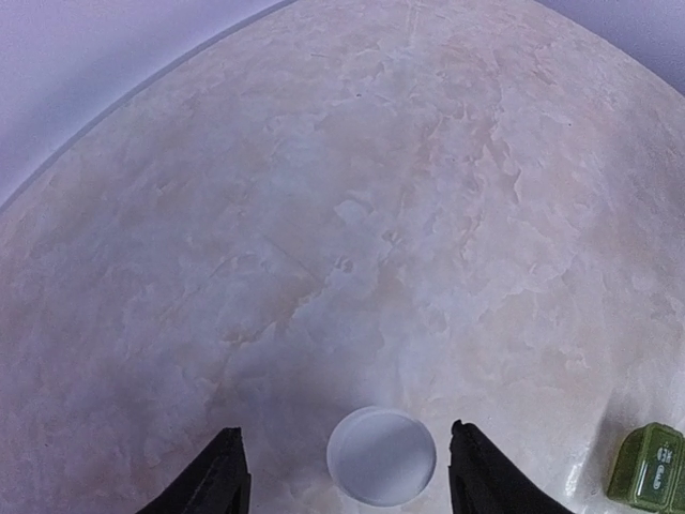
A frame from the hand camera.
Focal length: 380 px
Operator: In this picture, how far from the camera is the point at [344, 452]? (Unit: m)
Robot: 0.093 m
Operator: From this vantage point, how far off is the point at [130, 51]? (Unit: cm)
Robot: 25.1 cm
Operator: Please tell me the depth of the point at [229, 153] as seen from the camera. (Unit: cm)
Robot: 21.7 cm
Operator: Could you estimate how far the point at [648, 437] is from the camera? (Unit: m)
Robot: 0.120 m
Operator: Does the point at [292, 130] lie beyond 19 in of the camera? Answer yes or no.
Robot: No
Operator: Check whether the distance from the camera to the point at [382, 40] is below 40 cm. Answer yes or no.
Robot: Yes
